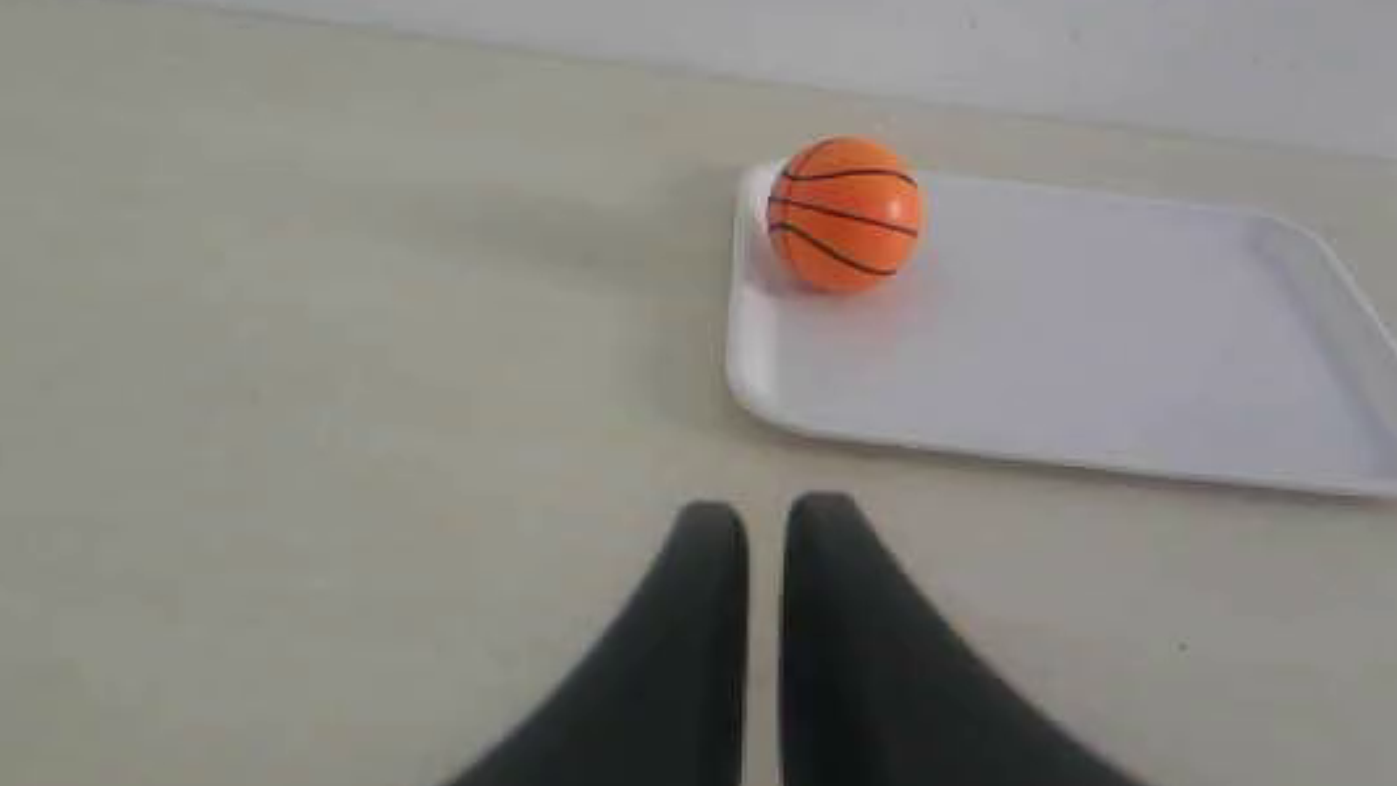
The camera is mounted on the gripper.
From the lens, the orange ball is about 18.9 inches away.
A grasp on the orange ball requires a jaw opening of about 2.3 inches.
